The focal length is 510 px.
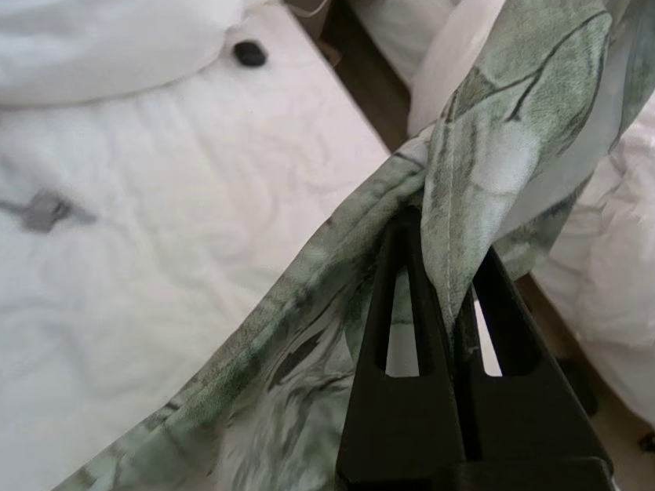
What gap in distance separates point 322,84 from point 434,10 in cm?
62.1

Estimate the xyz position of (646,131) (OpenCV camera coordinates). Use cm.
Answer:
(68.9, -24.8, 102.4)

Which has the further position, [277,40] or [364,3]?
[364,3]

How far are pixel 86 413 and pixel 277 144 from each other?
1.615 ft

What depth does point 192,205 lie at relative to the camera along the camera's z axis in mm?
746

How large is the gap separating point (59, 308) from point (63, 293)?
0.80 inches

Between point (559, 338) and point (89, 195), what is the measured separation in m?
1.33

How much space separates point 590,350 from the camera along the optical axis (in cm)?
115.1

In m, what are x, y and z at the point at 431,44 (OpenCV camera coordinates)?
(0.275, -0.533, 1.318)

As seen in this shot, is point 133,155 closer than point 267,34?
Yes

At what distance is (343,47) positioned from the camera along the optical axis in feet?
6.09

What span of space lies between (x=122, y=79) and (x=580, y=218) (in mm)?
951

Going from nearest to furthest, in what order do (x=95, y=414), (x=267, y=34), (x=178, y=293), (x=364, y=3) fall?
(x=95, y=414), (x=178, y=293), (x=267, y=34), (x=364, y=3)

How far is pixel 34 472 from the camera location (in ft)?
1.65

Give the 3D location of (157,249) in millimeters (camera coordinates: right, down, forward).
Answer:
(-221, 5, 689)

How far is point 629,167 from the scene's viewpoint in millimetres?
1013

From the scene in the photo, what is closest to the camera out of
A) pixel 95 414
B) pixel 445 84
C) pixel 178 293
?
pixel 95 414

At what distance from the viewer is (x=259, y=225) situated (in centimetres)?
75.5

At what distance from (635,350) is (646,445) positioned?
0.52 m

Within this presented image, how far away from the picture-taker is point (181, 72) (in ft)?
2.86

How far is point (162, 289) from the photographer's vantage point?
655mm

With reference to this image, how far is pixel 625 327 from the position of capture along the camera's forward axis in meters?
1.00
